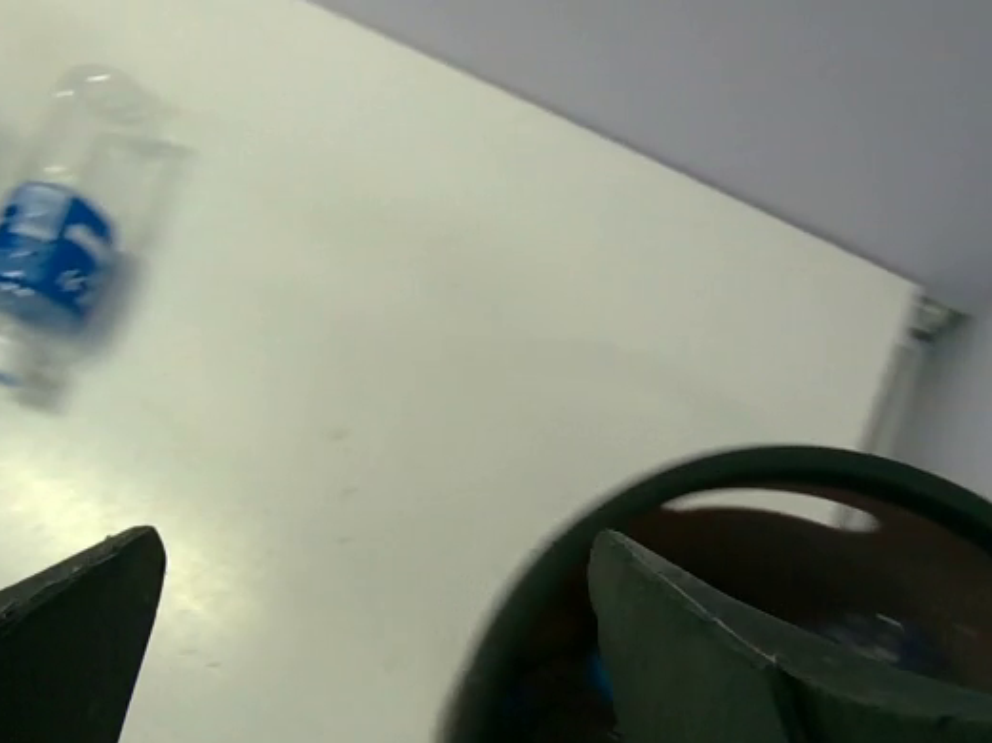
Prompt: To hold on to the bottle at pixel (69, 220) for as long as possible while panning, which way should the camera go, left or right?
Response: left

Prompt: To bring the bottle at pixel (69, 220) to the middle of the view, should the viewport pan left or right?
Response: left

